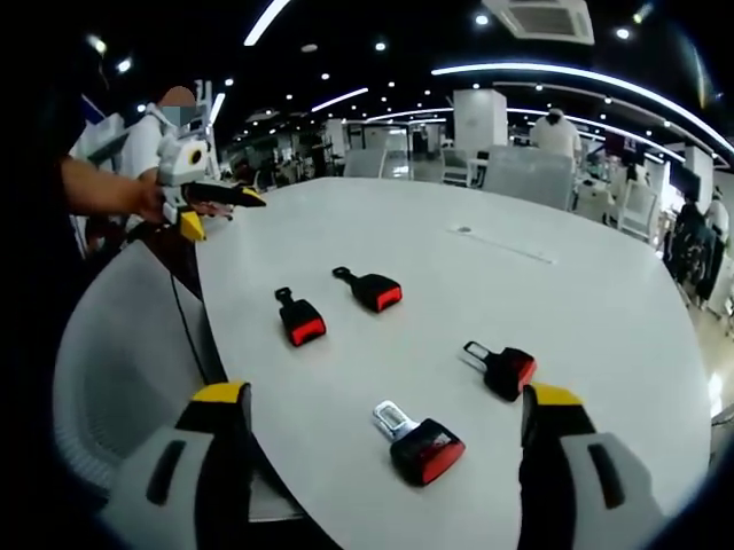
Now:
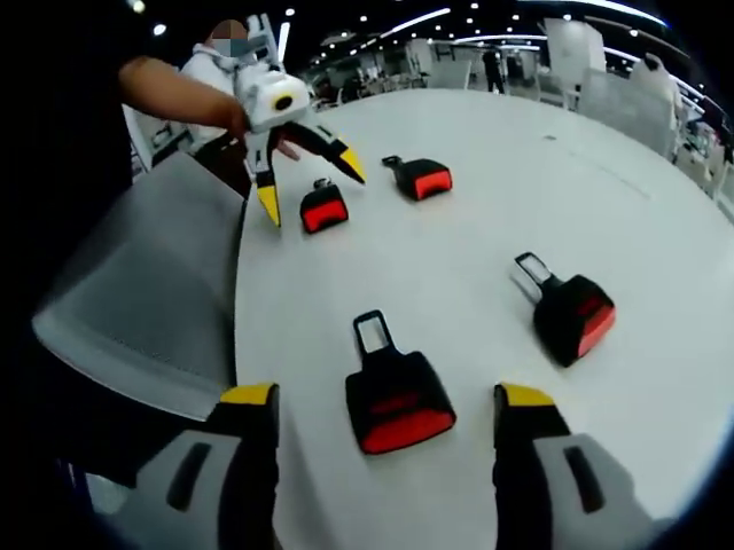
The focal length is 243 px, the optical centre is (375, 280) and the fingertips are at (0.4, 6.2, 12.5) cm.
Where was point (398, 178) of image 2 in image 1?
[355, 291]
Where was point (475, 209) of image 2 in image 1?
[421, 313]
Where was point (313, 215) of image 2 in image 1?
[299, 332]
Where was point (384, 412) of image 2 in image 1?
[428, 453]
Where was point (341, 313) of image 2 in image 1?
[353, 408]
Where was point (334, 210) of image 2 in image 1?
[314, 326]
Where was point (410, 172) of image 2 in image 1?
[370, 290]
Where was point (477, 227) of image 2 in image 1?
[427, 328]
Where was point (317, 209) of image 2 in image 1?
[301, 326]
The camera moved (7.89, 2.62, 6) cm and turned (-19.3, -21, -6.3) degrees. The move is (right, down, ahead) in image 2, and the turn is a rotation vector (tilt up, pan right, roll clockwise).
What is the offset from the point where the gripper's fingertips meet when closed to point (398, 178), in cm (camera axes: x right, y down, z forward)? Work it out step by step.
Same point in image 1: (355, 291)
Lens distortion: small
Corrected for the turn = (355, 291) rotated by (19.3, 21, 6.3) degrees = (452, 208)
Parallax in x = 452 - 398 = 54 px
Pixels from centre = 452 - 375 = 77 px
Depth = (focal length * move right - pixels from centre * move ahead) / parallax = (243 * 7.89 - 77 * 6) / 54 = (1917.27 - 462) / 54 = 1455.27 / 54 = 26.9 cm
Right of the camera ≈ 2.7 cm
Down from the camera ≈ -12.2 cm
From the fingertips = (right, down, depth) - fingertips = (2.7, -12.2, 26.9) - (0.4, 6.2, 12.5) = (2.3, -18.4, 14.4) cm
Is that point where the fingertips would close? no
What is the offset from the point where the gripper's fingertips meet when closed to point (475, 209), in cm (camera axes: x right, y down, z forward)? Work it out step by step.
Same point in image 1: (421, 313)
Lens distortion: too large to triangulate
Depth by eye ≈ 22.9 cm
Right of the camera ≈ 10.3 cm
Down from the camera ≈ -7.4 cm
From the fingertips = (right, down, depth) - fingertips = (10.3, -7.4, 22.9) - (0.4, 6.2, 12.5) = (9.9, -13.6, 10.4) cm
Is that point where the fingertips would close? no
